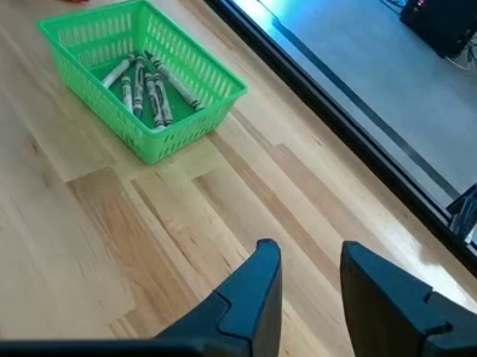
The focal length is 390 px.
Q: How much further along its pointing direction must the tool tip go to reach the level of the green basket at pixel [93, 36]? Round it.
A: About 30 centimetres.
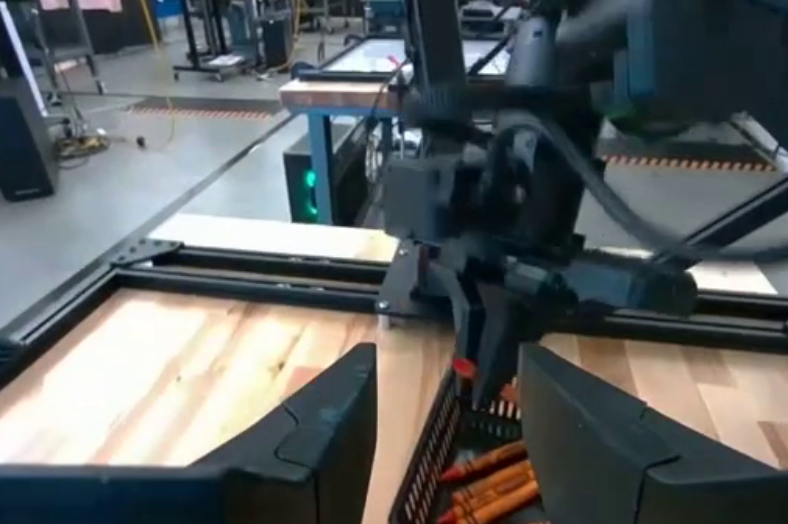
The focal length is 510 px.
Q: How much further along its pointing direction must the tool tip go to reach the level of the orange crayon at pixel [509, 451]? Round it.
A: About 21 centimetres.
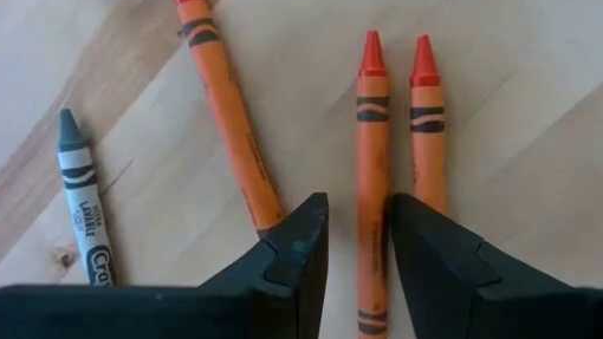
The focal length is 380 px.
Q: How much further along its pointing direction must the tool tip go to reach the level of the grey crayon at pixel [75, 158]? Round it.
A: About 1 centimetre.
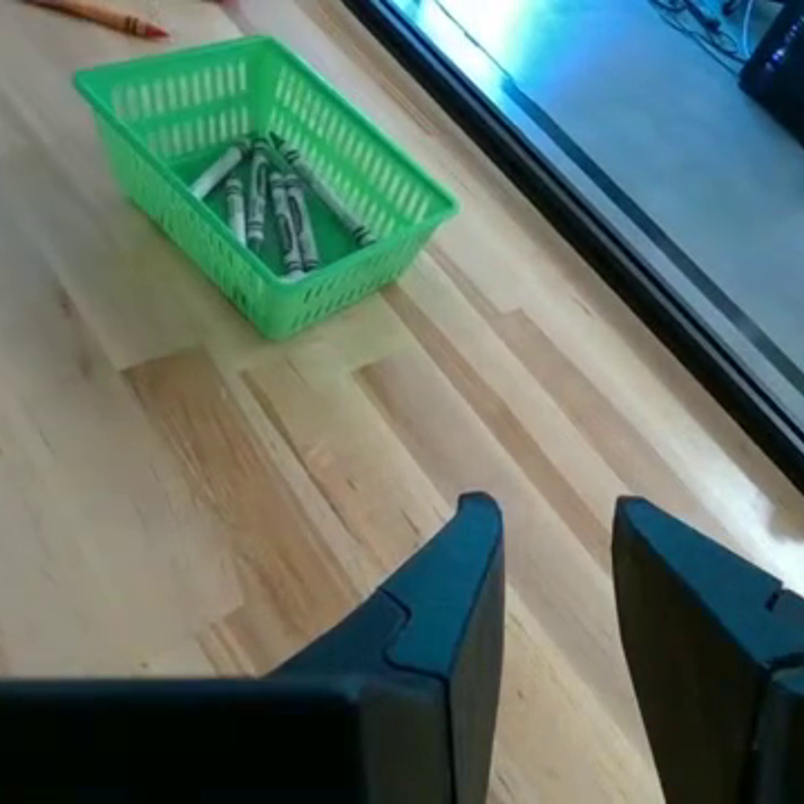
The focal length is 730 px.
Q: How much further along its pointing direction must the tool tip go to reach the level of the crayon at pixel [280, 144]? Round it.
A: About 34 centimetres.
